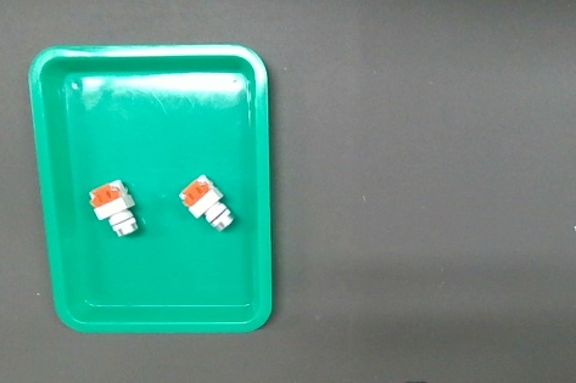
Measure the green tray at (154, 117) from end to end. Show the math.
Real size ~ 32.9 cm
Edges: (147, 47), (154, 331)
Size in the image = sqrt((154 - 147)**2 + (331 - 47)**2) = 284 px
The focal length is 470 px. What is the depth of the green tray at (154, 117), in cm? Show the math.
Distance from the camera = focal length * real size / size in the image = 470 * 32.9 / 284 = 54.4 cm
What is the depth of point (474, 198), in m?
0.567
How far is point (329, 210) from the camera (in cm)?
57.1
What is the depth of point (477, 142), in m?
0.554
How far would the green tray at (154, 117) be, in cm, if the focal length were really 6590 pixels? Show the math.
Distance from the camera = focal length * real size / size in the image = 6590 * 32.9 / 284 = 763.4 cm
